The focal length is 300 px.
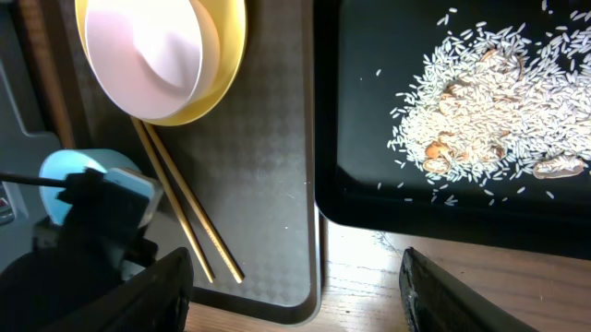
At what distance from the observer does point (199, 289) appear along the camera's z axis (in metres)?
0.373

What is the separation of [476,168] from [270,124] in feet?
0.569

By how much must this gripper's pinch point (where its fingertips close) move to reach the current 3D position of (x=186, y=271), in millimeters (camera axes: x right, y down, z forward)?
(-35, 1, 4)

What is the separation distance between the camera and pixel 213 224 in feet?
1.097

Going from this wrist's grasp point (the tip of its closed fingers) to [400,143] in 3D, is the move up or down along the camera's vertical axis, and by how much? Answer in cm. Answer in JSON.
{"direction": "up", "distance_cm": 5.2}

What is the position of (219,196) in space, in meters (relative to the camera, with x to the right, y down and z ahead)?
(-0.078, 0.035, 0.320)

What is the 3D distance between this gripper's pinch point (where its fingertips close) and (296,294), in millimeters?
253

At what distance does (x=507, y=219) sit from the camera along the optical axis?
228 millimetres

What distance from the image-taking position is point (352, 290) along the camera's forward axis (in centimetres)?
30.3

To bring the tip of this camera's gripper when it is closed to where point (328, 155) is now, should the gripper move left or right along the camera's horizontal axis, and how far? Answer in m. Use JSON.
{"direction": "right", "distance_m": 0.031}

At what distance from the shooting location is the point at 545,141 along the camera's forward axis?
207mm

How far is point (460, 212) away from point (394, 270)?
84mm

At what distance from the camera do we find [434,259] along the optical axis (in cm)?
26.4

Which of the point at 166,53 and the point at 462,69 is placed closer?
the point at 462,69

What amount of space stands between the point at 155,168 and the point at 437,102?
0.940 ft

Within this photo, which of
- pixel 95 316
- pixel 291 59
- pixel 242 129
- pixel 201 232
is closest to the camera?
pixel 95 316

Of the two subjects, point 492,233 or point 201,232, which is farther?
point 201,232

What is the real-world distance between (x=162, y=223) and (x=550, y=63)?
390 millimetres

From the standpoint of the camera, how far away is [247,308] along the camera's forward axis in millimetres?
348

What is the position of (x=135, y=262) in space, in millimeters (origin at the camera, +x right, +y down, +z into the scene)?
(-132, 82, 249)

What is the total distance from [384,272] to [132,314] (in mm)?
258

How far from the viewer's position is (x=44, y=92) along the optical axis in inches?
14.52

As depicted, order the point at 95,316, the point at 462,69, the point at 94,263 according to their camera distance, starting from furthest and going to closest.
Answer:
the point at 462,69
the point at 94,263
the point at 95,316

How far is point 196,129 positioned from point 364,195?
0.178 meters

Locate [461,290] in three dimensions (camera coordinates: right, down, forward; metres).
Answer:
(0.040, 0.029, 0.070)

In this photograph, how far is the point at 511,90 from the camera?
20.2cm

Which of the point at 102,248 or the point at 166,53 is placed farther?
the point at 166,53
